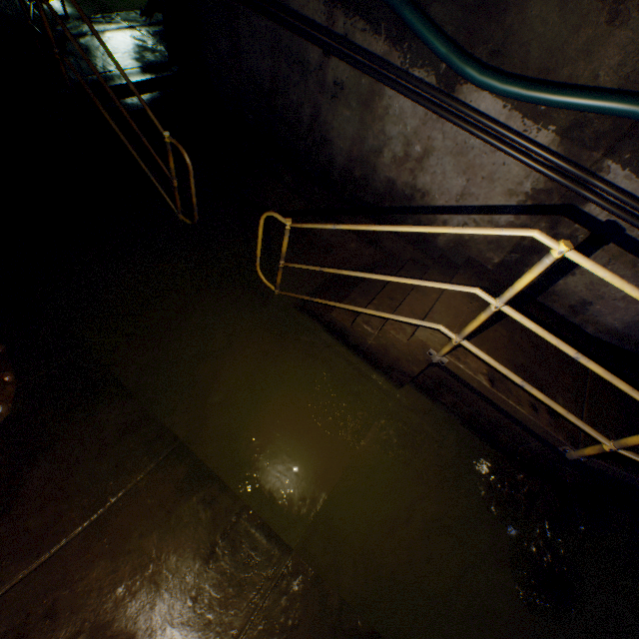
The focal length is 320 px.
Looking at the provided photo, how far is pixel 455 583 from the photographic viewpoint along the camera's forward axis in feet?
8.71

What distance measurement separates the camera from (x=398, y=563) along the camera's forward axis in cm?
264

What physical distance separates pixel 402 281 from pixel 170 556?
8.43 ft

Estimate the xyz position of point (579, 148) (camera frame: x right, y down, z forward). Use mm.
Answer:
(1991, -1311, 2445)

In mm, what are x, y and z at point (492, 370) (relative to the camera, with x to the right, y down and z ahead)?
(1463, 434, 2699)

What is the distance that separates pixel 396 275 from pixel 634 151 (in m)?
2.02

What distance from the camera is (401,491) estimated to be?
2.96m

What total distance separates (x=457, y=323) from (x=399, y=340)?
21.7 inches

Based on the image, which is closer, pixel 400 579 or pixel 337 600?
pixel 337 600

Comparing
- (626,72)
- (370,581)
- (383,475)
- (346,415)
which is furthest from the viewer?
(346,415)

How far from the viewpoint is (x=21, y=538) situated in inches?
78.7

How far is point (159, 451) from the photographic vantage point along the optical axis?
2588mm

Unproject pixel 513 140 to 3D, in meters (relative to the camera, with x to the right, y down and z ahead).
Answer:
(1.57, -1.45, 2.59)

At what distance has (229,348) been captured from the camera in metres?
3.36

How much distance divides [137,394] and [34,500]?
96cm

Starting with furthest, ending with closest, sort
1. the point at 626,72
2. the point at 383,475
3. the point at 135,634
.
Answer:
the point at 383,475, the point at 626,72, the point at 135,634

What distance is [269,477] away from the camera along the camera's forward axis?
9.12 ft

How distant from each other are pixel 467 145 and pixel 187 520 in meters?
3.88

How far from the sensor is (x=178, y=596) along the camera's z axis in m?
2.11

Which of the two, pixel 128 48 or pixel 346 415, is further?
pixel 128 48

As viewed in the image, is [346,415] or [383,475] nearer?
[383,475]

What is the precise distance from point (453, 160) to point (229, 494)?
3.55m

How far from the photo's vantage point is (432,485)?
10.0ft
